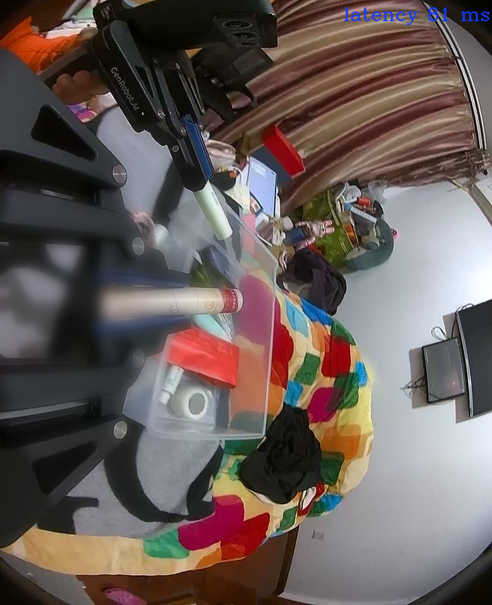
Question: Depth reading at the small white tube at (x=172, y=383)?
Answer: 224mm

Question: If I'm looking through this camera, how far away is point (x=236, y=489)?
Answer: 411mm

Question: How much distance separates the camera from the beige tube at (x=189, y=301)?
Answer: 120mm

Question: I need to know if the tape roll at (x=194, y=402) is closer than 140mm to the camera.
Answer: no

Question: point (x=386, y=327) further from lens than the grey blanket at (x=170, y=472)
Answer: yes

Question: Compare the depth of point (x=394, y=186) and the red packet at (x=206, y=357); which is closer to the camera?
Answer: the red packet at (x=206, y=357)

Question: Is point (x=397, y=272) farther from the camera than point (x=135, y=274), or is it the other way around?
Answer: point (x=397, y=272)

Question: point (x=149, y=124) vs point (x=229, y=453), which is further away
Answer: point (x=229, y=453)

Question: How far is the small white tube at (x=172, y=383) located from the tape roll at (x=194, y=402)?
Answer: 35mm

